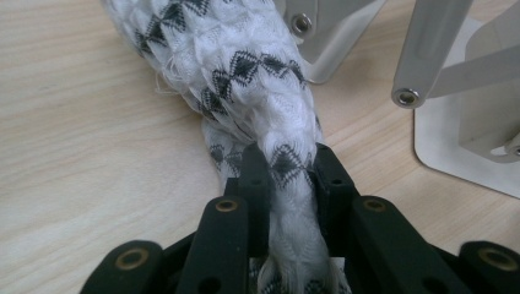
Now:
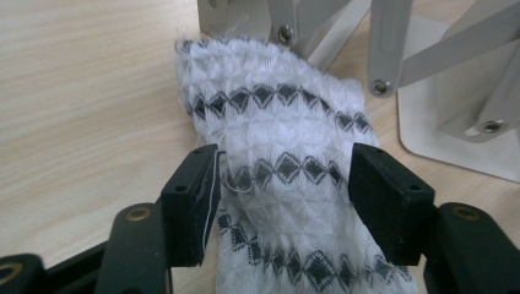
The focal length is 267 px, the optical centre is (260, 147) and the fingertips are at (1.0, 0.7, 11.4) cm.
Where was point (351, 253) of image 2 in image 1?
out of view
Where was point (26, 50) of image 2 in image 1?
out of view
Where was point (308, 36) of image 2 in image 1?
[329, 28]
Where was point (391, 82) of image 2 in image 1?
[421, 92]
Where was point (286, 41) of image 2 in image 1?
[301, 31]
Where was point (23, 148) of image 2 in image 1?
out of view
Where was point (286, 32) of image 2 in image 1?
[302, 21]
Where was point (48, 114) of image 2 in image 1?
[11, 99]
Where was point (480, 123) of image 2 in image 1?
[512, 145]
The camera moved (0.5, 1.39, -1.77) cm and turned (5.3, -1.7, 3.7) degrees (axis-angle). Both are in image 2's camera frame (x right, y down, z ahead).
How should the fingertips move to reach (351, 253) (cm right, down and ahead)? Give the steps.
Same point in image 1: out of view, so can't triangulate
Estimated depth: about 8.4 cm
Right of the camera = (x - centre x) * depth / focal length = (351 - 260) * 8.4 / 267 = 2.9 cm
Down from the camera = (y - centre y) * depth / focal length = (253 - 147) * 8.4 / 267 = 3.3 cm
Offset = (right, down, depth) - fingertips = (2.9, 3.3, 8.4) - (1.0, 0.7, 11.4) = (1.9, 2.6, -3.0) cm
Would the fingertips close on that exact spot? maybe
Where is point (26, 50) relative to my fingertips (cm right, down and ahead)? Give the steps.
Same point in image 1: out of view, so can't triangulate
Estimated depth: about 15.1 cm
Right of the camera: about -13.4 cm
Down from the camera: about -5.5 cm
Offset = (right, down, depth) - fingertips = (-13.4, -5.5, 15.1) - (1.0, 0.7, 11.4) = (-14.4, -6.2, 3.7) cm
Would the fingertips close on that exact spot? no
